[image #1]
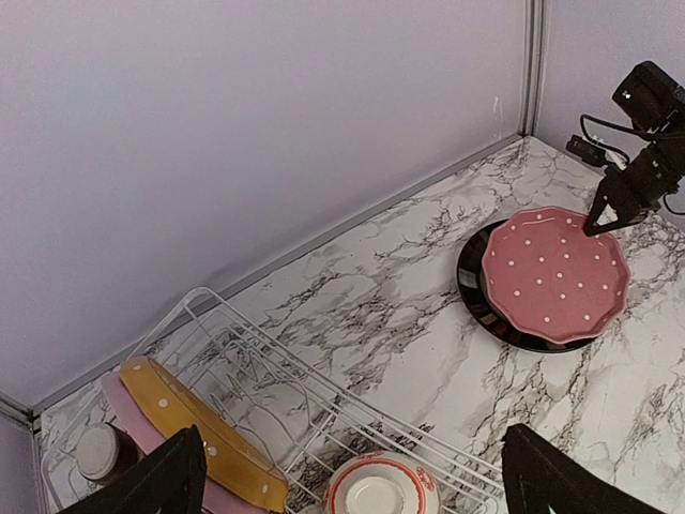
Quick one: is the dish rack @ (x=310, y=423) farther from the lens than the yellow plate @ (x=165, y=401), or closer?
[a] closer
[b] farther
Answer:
b
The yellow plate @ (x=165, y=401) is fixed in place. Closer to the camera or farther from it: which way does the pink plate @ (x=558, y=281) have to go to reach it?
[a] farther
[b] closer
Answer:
b
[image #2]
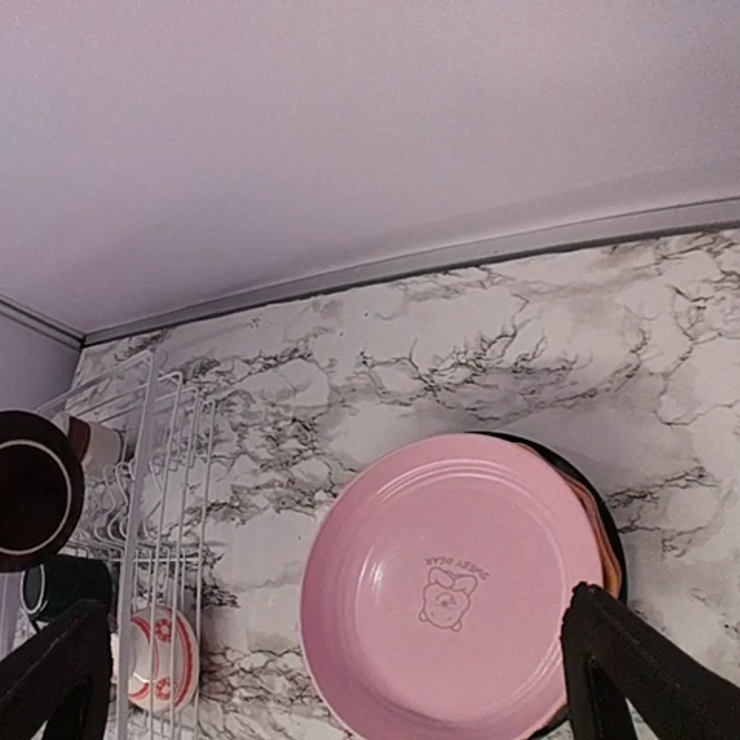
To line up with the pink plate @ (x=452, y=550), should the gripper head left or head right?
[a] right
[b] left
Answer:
a
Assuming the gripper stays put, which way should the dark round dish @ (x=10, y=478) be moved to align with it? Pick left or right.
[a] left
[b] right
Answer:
b
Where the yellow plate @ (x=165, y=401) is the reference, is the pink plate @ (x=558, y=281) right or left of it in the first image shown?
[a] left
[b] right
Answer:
b
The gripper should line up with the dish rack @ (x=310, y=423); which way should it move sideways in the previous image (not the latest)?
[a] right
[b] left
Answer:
b
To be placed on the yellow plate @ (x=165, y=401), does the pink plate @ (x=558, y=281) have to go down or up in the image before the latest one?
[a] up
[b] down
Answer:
b
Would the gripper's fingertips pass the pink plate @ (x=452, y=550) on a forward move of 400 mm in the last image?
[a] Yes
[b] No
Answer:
a
